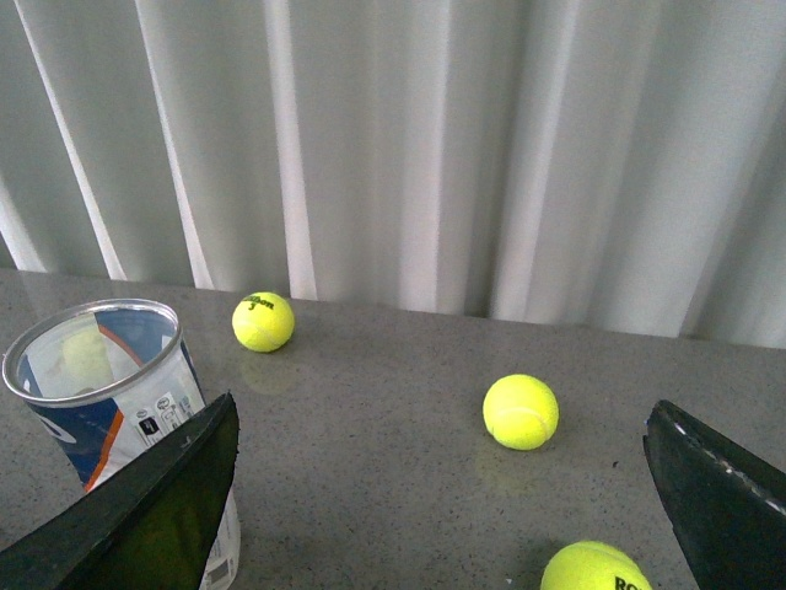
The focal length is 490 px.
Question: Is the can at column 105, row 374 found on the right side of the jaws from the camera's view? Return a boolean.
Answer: false

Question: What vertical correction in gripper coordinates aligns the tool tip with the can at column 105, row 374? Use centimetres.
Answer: down by 9.4 centimetres

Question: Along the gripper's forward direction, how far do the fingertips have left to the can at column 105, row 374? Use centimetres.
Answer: 12.8 centimetres

